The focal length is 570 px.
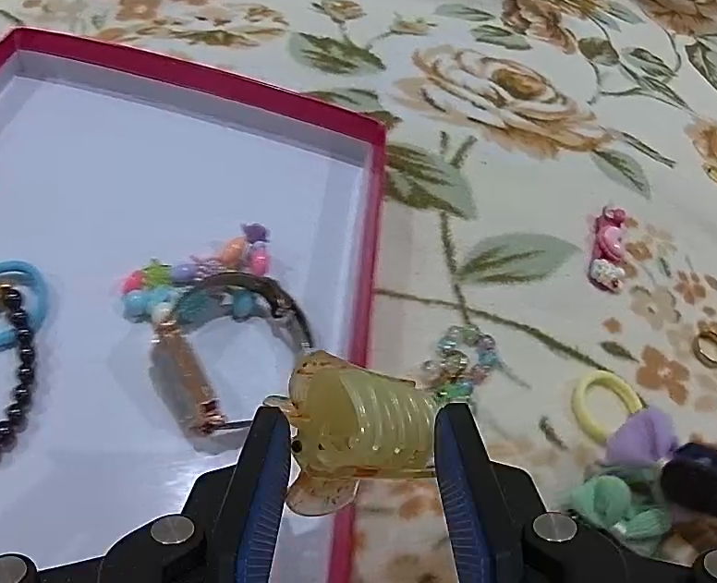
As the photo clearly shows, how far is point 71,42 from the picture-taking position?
0.828ft

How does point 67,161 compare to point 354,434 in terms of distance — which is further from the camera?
point 67,161

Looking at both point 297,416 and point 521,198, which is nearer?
point 297,416

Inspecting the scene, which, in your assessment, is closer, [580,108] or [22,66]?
[22,66]

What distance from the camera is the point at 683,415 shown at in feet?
0.824

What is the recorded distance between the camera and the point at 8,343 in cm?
18.2

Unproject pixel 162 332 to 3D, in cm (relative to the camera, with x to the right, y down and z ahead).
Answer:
(-6.7, 1.4, 18.6)

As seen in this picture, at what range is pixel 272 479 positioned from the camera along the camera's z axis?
0.332 ft

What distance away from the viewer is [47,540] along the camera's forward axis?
152 millimetres

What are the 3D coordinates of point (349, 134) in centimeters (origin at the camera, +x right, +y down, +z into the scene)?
(-0.5, -8.2, 28.9)

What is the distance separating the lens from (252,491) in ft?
0.300

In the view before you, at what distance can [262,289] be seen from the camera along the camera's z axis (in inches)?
8.64

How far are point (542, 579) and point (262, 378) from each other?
0.153 meters

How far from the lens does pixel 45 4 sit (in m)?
0.319

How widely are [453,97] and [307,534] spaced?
28.5 centimetres

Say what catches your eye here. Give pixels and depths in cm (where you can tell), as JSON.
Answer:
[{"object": "green hair tie", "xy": [616, 498]}, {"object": "watch", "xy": [193, 373], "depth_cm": 17.9}, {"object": "red-edged white tray", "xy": [206, 78], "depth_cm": 26.9}]

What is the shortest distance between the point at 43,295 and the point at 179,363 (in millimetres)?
68

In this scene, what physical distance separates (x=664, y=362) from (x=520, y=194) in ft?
0.417
